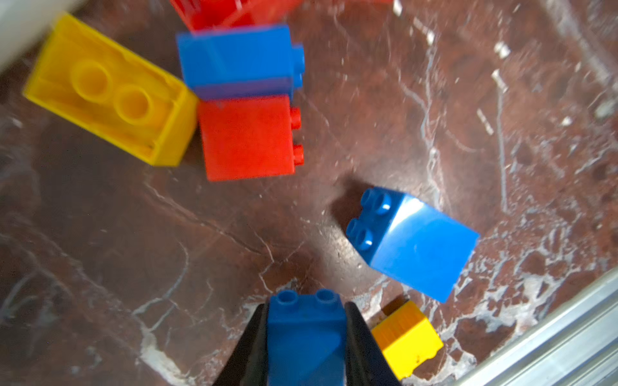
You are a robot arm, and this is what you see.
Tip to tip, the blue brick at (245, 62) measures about 42 millimeters.
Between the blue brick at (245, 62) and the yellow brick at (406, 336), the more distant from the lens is the yellow brick.
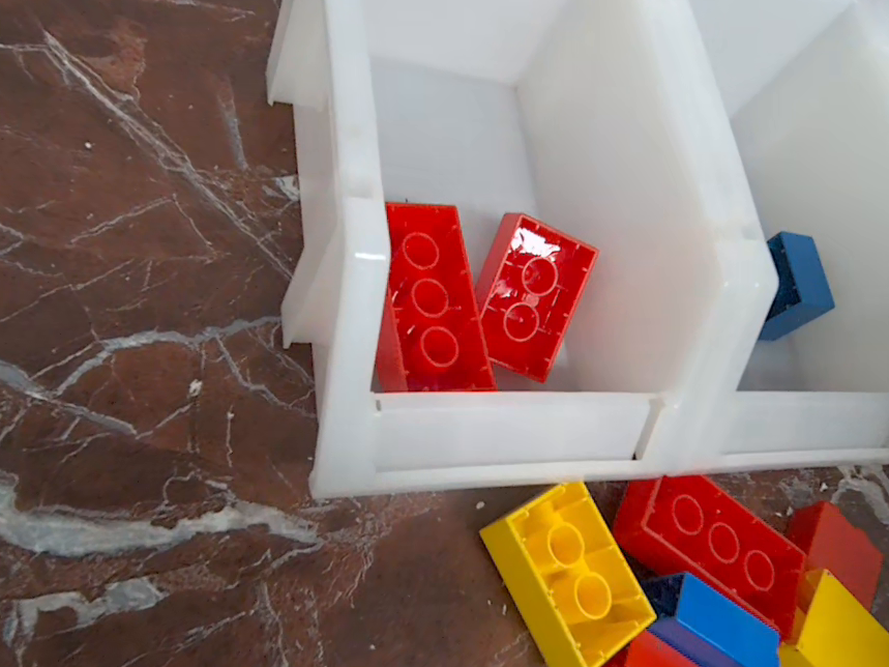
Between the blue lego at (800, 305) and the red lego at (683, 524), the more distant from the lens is the blue lego.
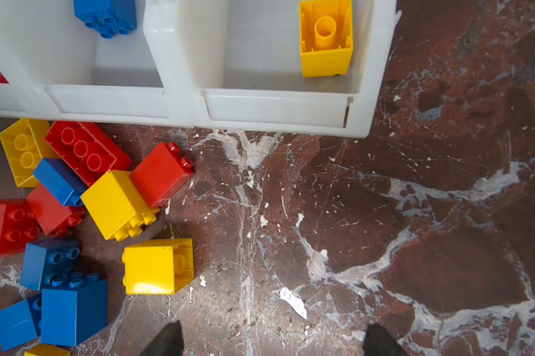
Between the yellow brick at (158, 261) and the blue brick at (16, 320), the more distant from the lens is the blue brick.
